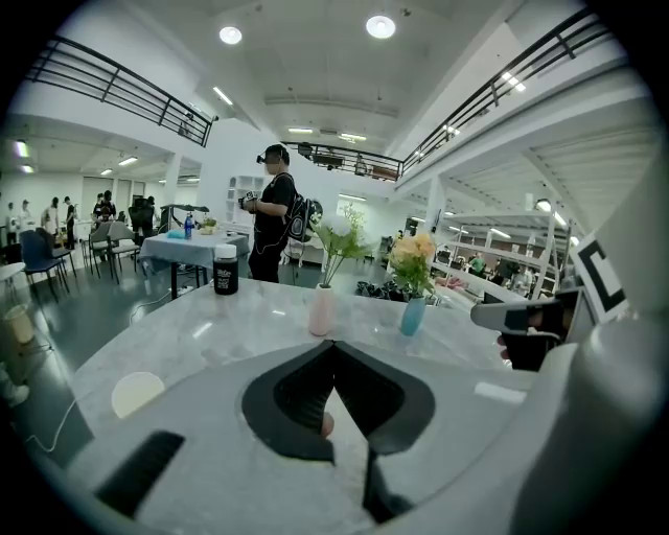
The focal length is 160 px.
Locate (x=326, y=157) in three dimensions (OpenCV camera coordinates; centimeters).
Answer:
(-22.7, -347.1, 461.5)

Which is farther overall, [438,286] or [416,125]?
[416,125]

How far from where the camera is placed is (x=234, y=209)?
330.5 cm

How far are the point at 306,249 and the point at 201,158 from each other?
12.622 ft

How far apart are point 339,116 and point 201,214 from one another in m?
4.994

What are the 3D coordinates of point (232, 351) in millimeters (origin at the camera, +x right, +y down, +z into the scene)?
(-203, 179, 262)

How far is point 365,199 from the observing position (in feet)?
17.605

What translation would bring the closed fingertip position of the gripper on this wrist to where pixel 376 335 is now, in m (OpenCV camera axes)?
(0.112, 0.150, 0.299)

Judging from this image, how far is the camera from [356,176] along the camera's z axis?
4740 millimetres

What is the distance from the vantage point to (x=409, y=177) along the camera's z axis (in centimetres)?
373.0

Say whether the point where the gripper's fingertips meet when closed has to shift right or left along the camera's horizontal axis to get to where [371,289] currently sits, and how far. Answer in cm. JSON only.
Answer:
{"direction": "right", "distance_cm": 60.0}

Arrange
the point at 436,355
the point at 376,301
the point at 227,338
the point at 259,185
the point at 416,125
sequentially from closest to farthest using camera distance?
the point at 227,338 → the point at 436,355 → the point at 376,301 → the point at 259,185 → the point at 416,125

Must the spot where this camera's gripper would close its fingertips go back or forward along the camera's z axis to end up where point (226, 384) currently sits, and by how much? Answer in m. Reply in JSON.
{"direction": "back", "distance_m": 0.060}

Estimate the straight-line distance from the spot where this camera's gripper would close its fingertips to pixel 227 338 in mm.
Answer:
325

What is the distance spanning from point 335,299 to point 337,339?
0.740ft

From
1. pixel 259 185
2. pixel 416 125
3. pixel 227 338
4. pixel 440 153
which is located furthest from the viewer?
pixel 416 125

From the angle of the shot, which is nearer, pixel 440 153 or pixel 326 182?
pixel 440 153

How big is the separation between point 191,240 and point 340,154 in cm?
522.1

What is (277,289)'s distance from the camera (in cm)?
58.3

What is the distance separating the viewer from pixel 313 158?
15.253 feet

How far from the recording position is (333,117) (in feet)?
13.481

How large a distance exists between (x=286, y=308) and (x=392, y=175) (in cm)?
585.2

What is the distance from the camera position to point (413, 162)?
3961 millimetres

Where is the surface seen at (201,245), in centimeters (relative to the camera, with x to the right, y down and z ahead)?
(-95.6, -13.0, 94.4)

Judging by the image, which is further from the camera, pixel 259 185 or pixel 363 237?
pixel 259 185

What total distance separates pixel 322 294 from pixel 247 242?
1599 mm

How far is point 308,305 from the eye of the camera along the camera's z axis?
1.682 ft
